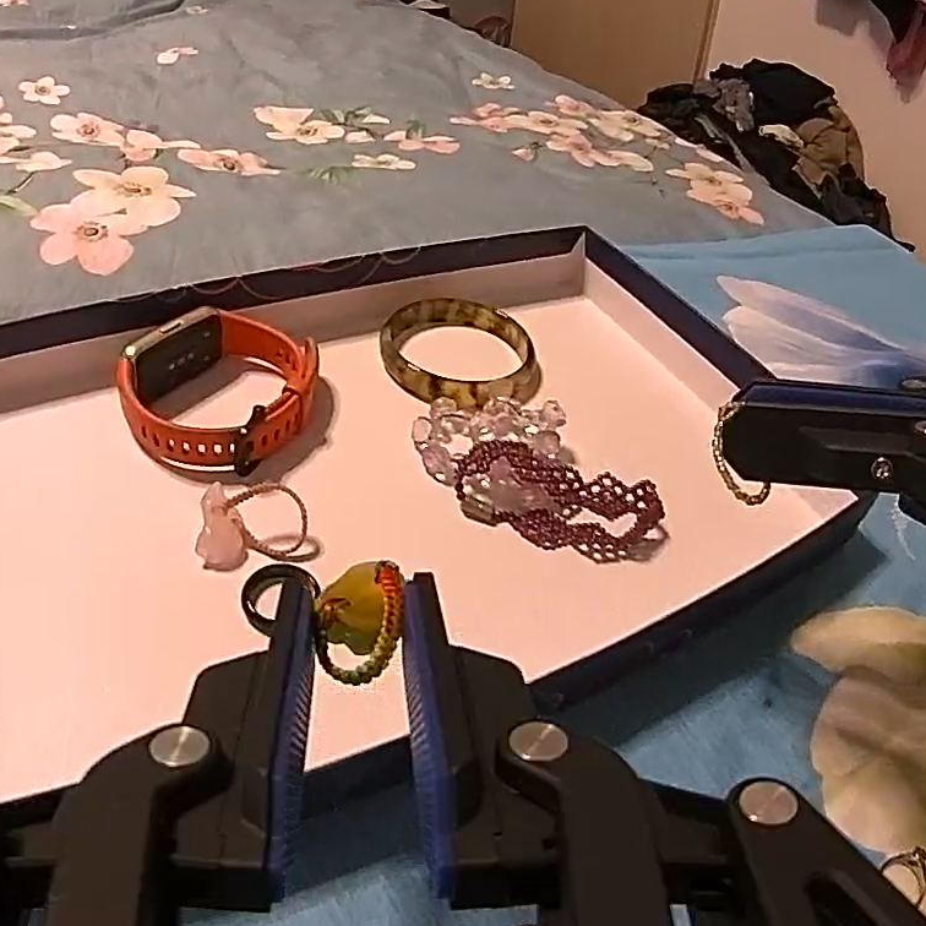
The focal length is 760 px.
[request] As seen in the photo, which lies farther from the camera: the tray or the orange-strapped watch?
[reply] the orange-strapped watch
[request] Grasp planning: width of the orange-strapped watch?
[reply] approximately 6.7 cm
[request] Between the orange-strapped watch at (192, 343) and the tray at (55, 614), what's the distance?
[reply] approximately 11.2 cm
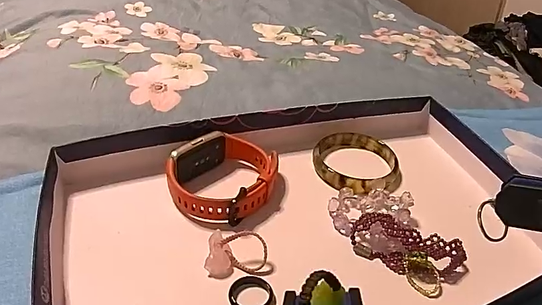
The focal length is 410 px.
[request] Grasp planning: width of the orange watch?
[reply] approximately 6.7 cm
